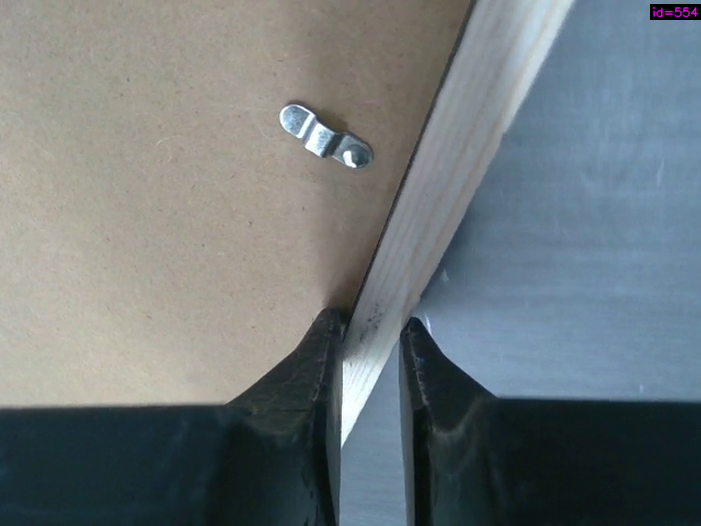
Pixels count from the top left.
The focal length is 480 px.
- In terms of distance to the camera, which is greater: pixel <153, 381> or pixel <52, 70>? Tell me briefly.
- The more distant is pixel <153, 381>.
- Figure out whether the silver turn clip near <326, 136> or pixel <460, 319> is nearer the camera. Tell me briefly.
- That would be the silver turn clip near <326, 136>.
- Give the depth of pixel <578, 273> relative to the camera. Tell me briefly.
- It's 0.131 m away.
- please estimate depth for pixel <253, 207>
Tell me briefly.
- The depth is 0.142 m.
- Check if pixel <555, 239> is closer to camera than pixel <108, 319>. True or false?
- True.
